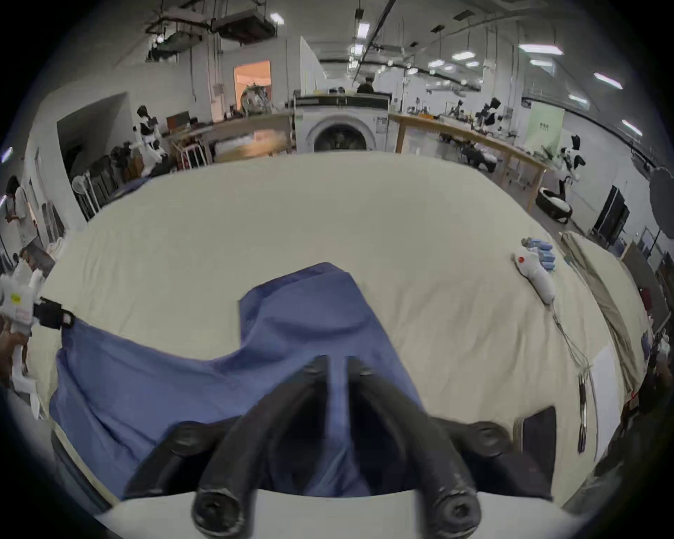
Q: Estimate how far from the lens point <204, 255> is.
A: 0.304 m.
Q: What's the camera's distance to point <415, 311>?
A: 0.238 m.
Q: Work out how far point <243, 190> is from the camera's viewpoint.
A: 0.486 m.
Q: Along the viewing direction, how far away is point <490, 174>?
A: 2.828 m.
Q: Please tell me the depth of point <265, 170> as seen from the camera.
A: 0.603 m.
